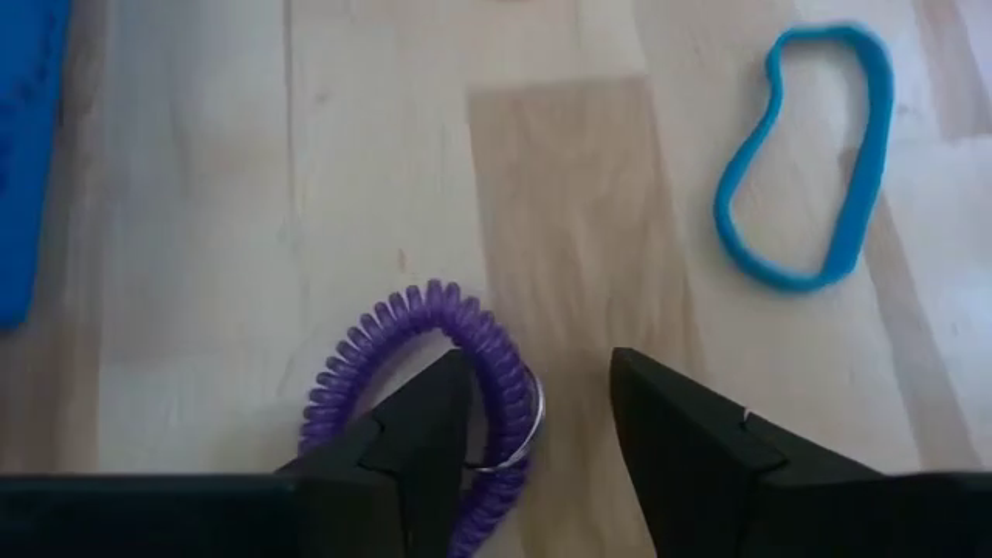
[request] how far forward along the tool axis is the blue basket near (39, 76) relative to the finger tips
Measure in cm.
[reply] The blue basket near (39, 76): 2.3 cm.
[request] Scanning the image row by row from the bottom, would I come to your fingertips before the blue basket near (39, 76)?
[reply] Yes.
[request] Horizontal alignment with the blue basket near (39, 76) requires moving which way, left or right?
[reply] From what I can see, left.
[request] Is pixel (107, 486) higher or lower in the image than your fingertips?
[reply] In the image, pixel (107, 486) appears lower than the fingertips.
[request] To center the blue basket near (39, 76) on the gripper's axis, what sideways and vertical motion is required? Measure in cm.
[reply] You'd move 11.3 cm left and 6.1 cm up.
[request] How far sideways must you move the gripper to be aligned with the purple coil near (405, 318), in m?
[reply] Just about 0.030 m left.
